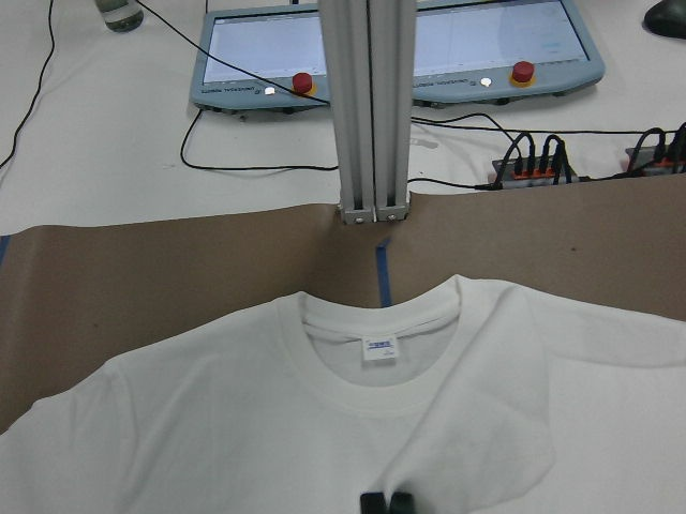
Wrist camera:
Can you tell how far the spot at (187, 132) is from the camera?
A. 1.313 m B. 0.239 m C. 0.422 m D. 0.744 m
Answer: D
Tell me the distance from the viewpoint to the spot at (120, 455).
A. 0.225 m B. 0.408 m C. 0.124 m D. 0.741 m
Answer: B
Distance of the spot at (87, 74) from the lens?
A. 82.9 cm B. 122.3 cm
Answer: A
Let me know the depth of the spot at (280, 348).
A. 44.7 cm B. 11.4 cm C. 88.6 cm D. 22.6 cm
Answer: A
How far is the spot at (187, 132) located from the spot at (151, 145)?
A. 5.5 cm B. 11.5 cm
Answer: A
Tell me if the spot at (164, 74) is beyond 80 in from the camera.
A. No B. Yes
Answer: A
